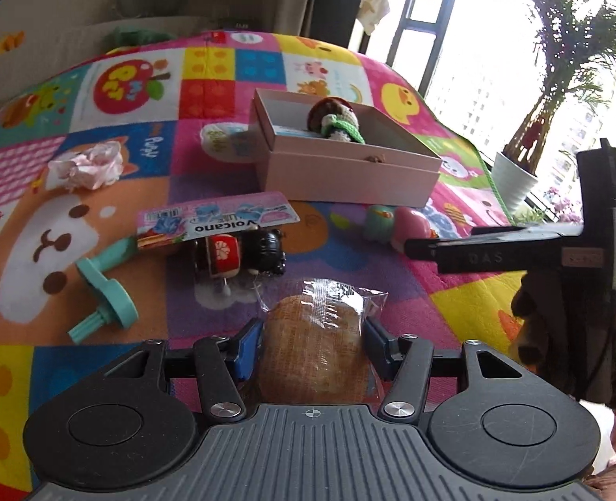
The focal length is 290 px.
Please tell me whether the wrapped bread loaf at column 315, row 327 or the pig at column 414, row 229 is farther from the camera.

pig

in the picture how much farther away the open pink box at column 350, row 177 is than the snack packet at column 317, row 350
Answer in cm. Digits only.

17.6

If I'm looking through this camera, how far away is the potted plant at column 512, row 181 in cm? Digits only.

131.3

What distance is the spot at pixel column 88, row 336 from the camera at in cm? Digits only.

13.9

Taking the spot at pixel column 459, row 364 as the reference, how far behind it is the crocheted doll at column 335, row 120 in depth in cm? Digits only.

23.4

